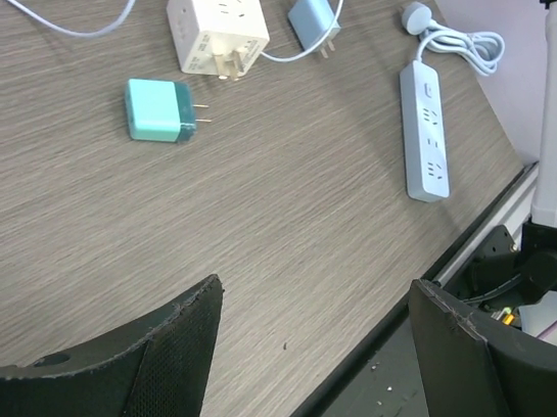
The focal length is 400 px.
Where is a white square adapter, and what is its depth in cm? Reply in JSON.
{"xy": [219, 30], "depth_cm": 29.9}
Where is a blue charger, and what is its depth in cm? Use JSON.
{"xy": [159, 106], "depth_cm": 29.3}
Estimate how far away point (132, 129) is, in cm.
29.1
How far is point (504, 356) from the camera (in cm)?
7.9
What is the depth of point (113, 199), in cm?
28.6
